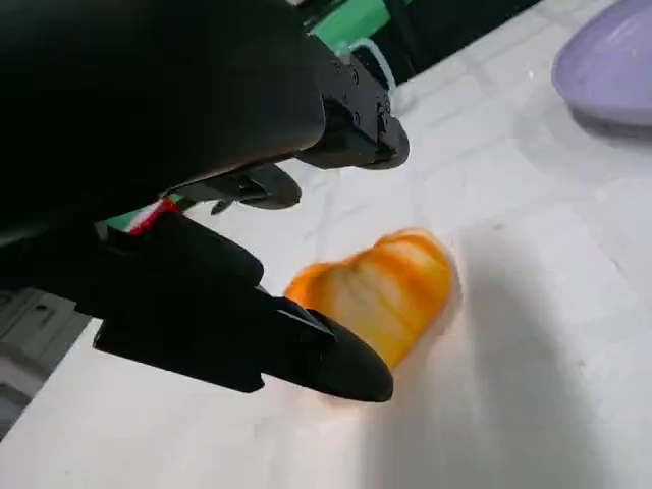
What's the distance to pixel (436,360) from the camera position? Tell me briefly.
Roughly 0.192 m from the viewpoint.
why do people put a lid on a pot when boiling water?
to make it boil faster
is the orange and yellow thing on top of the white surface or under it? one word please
on
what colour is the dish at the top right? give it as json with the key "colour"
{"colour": "purple"}
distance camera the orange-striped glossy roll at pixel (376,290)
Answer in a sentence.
It's about 0.185 m away.
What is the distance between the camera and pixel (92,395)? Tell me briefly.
Around 0.395 m.
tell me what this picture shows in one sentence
a black robotic hand or gripper is reaching over a shiny orange and yellow object on a white surface, with part of a purple dish in the corner.
